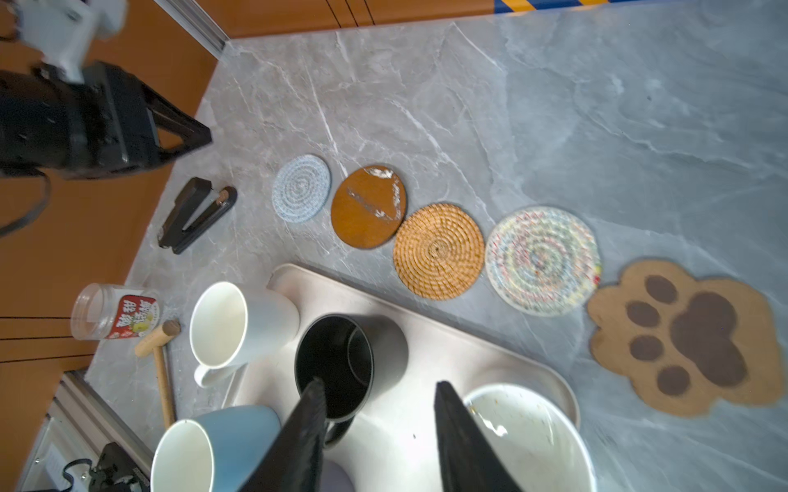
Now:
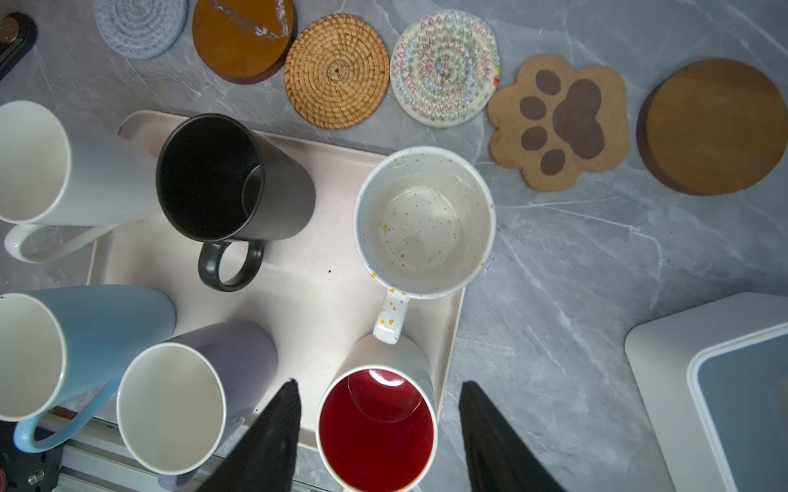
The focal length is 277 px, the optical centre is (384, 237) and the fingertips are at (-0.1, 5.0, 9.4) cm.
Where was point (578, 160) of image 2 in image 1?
[710, 385]
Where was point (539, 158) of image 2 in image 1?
[654, 371]
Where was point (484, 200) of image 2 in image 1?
[573, 440]
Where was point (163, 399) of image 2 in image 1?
out of view
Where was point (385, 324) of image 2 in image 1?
out of view
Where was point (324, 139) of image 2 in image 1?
[421, 306]
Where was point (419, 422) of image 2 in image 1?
out of view
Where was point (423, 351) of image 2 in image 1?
out of view
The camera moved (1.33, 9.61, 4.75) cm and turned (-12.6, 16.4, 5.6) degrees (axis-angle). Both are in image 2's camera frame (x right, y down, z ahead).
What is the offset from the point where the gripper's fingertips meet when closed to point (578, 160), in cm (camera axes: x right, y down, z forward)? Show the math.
In image 1: (710, 385)
Lens distortion: small, but non-square pixels can throw off triangulation
Depth ≈ 25.1 cm
Right of the camera ≈ 17.6 cm
Down from the camera ≈ -6.6 cm
Offset = (right, down, depth) − fingertips = (17.6, -6.6, 25.1) − (-0.1, 5.0, 9.4) = (17.7, -11.6, 15.7) cm
Would the fingertips close on that exact spot? no
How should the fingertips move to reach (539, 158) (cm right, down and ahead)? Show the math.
In image 1: (654, 371)
Lens distortion: small, but non-square pixels can throw off triangulation
Depth ≈ 25.4 cm
Right of the camera ≈ 14.2 cm
Down from the camera ≈ -6.9 cm
Offset = (right, down, depth) − fingertips = (14.2, -6.9, 25.4) − (-0.1, 5.0, 9.4) = (14.3, -11.9, 16.0) cm
Would the fingertips close on that exact spot? no
